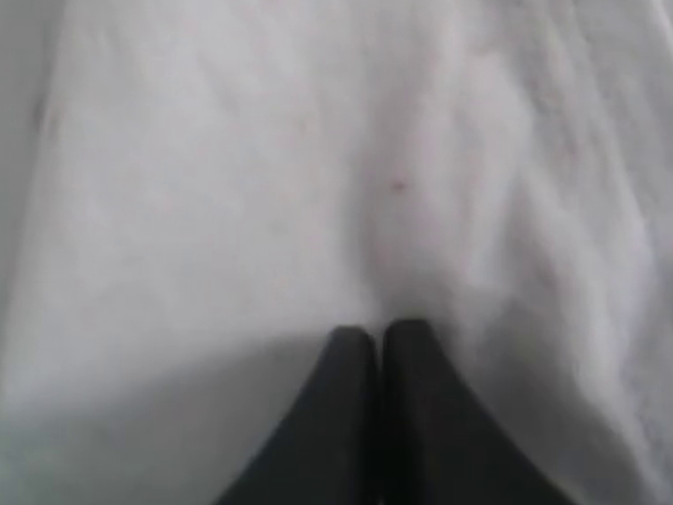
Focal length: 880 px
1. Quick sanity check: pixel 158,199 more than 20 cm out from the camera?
No.
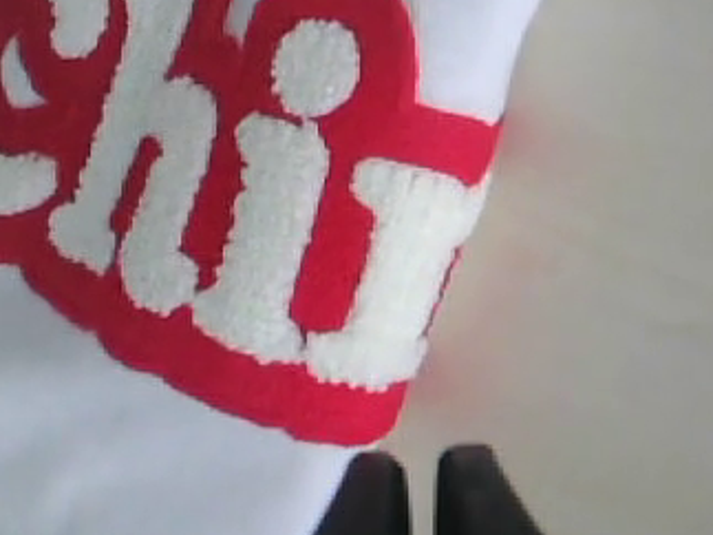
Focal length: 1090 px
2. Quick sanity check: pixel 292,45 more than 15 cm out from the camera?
Yes.
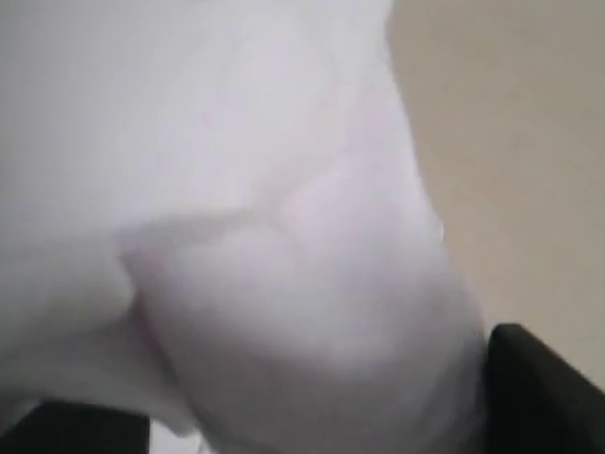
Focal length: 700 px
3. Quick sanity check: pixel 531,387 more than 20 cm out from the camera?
No.
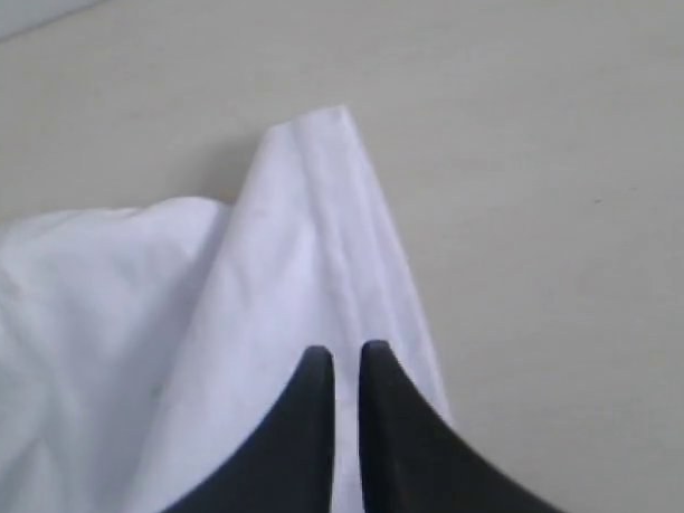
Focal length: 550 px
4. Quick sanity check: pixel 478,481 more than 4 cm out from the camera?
Yes.
